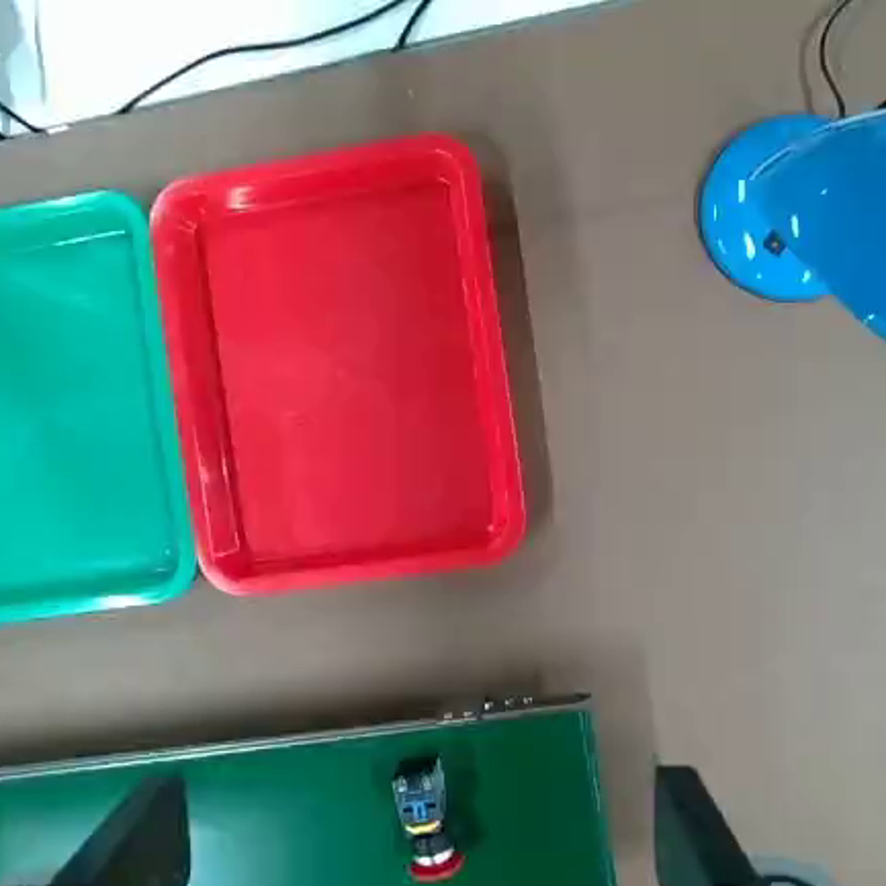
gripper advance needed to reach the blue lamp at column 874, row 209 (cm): 17.7
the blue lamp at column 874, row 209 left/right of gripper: right
